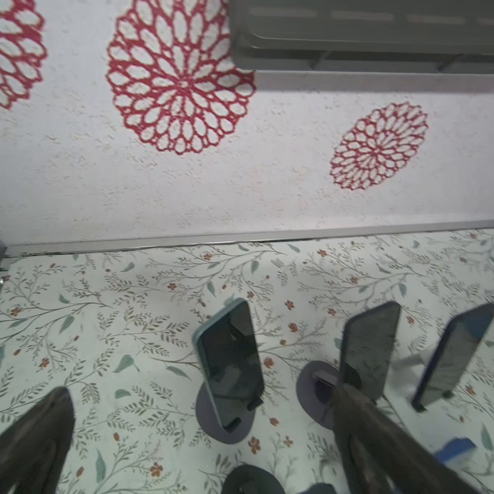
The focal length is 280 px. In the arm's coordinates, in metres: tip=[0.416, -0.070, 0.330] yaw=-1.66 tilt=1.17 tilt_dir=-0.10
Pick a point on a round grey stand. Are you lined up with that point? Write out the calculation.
Round grey stand: at (203, 408)
Spot straight below the gripper: (194, 470)
Offset right in the picture ≈ 0.010 m
Offset up in the picture ≈ 0.063 m
Picture right, in the arm's axes = (cos(yaw), sin(yaw)) = (cos(-1.66), sin(-1.66)) = (-0.089, -0.996)
Picture up, in the arm's axes = (-sin(yaw), cos(yaw)) = (0.996, -0.089)
Move = offset right × picture right + offset up × picture up = 0.010 × (-0.089, -0.996) + 0.063 × (0.996, -0.089) = (0.062, -0.016) m
Target = tip + move = (0.416, -0.070) + (0.062, -0.016) = (0.478, -0.086) m
Length of the move = √(0.062² + (-0.016)²) = 0.064 m
Lined up (within 0.02 m)? 0.064 ≥ 0.02, so no
